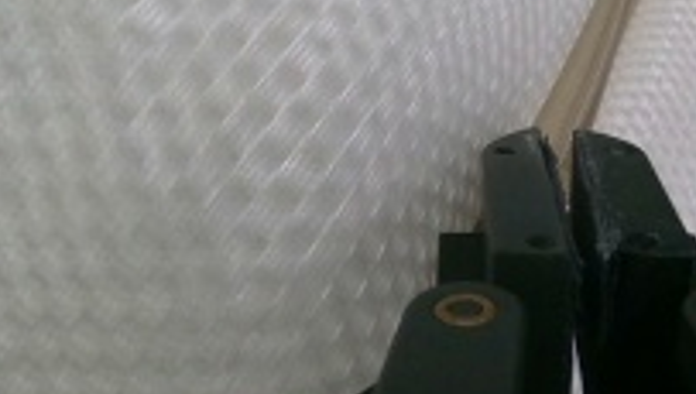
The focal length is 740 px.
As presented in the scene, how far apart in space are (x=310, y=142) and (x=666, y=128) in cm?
9.0

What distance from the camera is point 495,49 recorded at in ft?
0.467

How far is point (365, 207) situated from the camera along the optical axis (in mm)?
120

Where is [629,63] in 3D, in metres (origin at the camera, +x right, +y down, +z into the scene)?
(0.068, -0.032, 0.170)

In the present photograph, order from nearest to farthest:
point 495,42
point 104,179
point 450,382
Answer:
1. point 450,382
2. point 104,179
3. point 495,42

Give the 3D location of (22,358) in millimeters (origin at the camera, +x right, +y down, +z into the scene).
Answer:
(-43, 22, 109)

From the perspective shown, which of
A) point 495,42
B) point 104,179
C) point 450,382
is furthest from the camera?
point 495,42

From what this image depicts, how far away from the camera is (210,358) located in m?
0.112

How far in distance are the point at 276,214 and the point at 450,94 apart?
0.037m

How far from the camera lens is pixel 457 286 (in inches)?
3.00

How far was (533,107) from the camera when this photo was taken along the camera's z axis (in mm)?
155

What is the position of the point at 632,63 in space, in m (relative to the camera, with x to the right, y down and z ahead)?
(0.068, -0.032, 0.169)

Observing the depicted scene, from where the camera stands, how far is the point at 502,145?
0.358 ft

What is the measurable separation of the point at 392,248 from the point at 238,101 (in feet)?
0.107

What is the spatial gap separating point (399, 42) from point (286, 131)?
1.10 inches

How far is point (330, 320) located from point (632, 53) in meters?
0.109

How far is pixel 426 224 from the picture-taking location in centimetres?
12.3

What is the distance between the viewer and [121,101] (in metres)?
0.113

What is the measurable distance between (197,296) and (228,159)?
0.82 inches

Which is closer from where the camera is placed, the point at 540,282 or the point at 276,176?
the point at 540,282

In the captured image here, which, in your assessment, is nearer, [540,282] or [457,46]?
[540,282]

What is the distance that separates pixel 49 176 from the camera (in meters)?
0.110

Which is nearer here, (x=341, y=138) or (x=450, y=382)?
(x=450, y=382)
